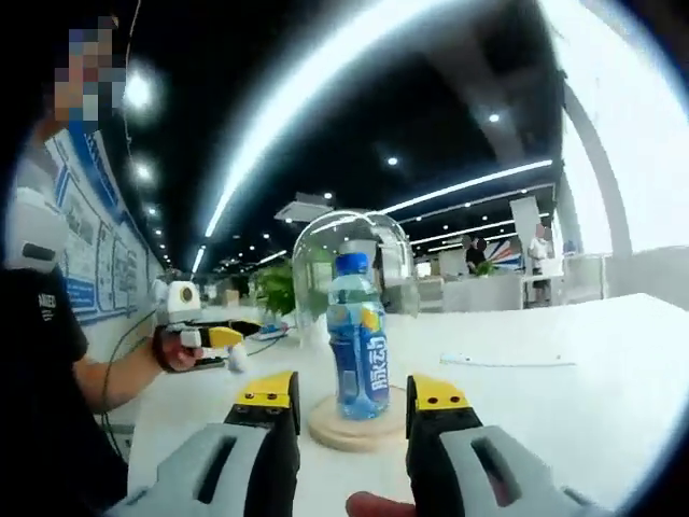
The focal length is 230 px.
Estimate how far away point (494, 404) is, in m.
0.22
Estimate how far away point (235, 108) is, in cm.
175.0
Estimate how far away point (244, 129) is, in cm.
209.0
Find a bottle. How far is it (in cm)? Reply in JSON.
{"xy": [355, 312], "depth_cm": 24.6}
